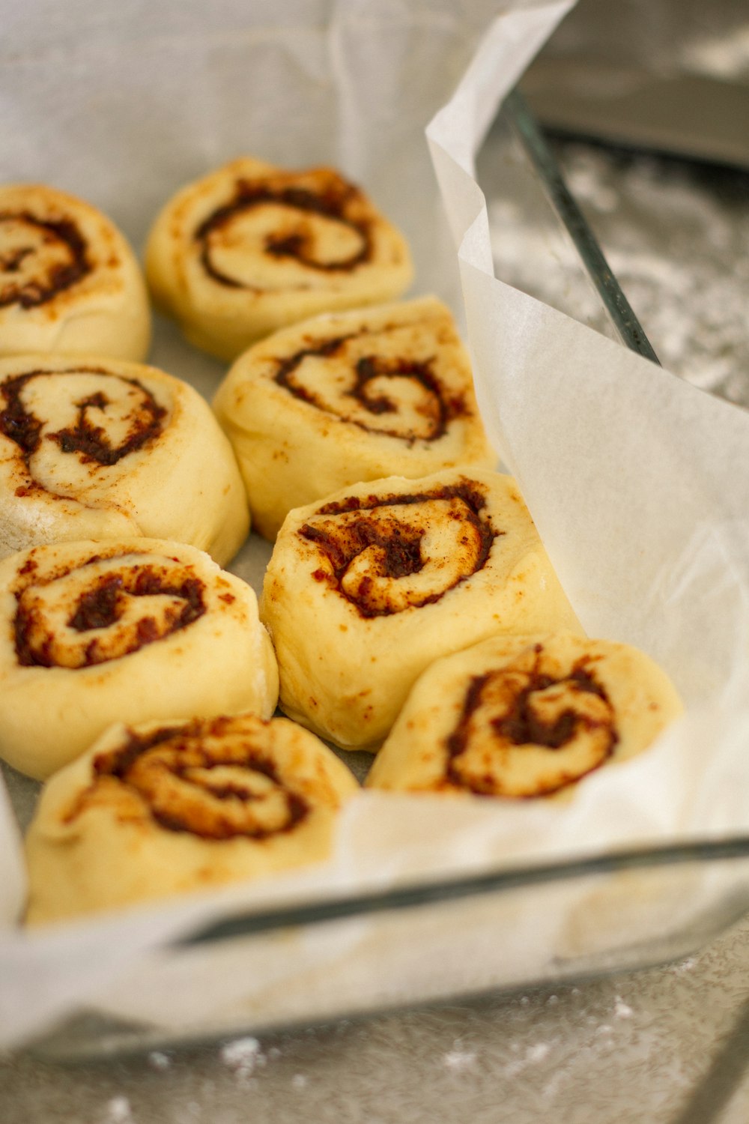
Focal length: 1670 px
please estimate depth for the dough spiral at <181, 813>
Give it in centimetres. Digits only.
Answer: 32.7
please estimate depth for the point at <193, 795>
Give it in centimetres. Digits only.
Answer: 33.1
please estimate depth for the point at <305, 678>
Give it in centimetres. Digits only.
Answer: 39.0
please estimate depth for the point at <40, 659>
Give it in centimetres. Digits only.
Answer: 36.9
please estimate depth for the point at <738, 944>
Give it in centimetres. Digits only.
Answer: 36.2
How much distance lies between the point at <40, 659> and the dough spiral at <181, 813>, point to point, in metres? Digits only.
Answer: 0.063
